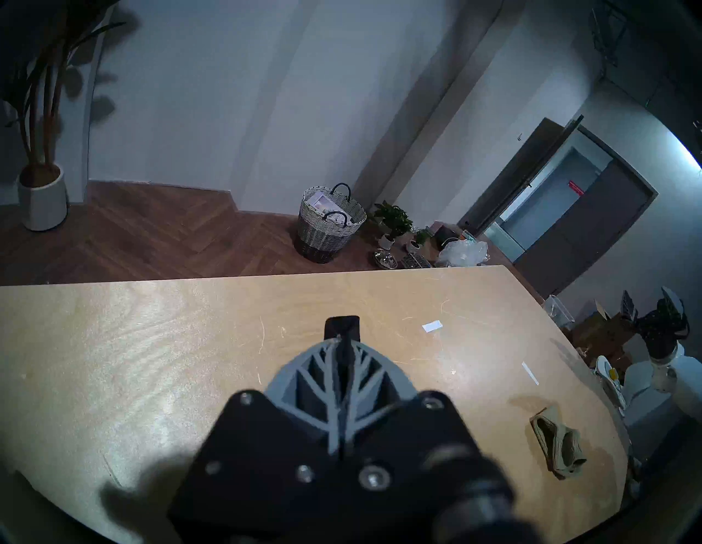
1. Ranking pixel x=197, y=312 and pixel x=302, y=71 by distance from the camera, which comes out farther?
pixel x=302, y=71
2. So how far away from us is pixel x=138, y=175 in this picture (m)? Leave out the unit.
1.270
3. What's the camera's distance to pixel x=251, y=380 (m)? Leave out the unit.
0.193
